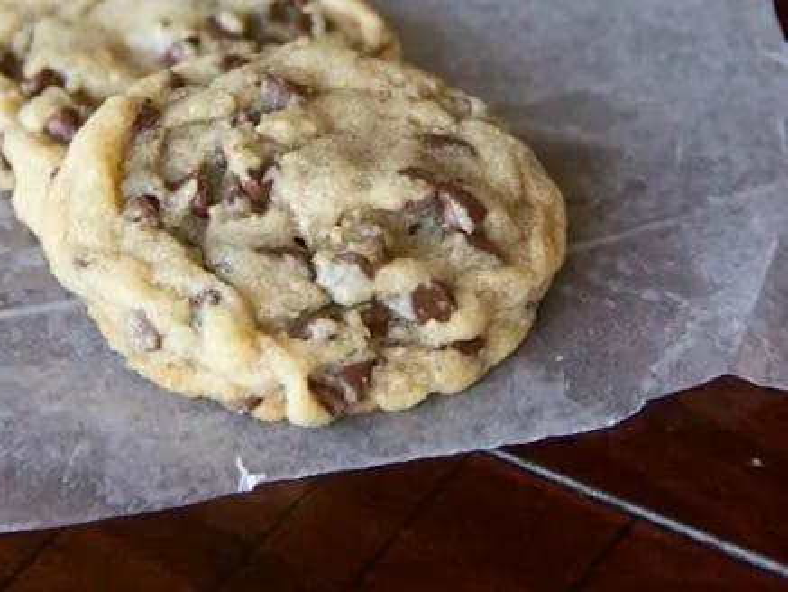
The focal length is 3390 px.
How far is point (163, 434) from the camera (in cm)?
49.4
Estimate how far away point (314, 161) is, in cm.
50.5
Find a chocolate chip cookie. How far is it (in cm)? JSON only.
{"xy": [305, 235], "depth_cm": 49.9}
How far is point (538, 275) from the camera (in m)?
0.504
